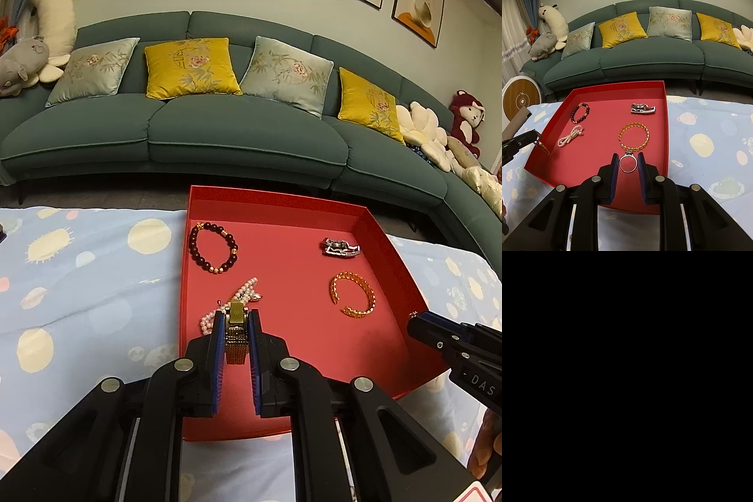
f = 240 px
From the look of it, the spot at pixel (298, 370) is 0.072 metres from the camera.
The distance of the red tray at (384, 239) from the spot at pixel (409, 332) is about 0.139 metres.
The green sofa at (237, 127) and the spot at pixel (240, 325) are 0.719 metres apart.
Relative to the camera, the red tray at (384, 239) sits at a depth of 0.269 metres.
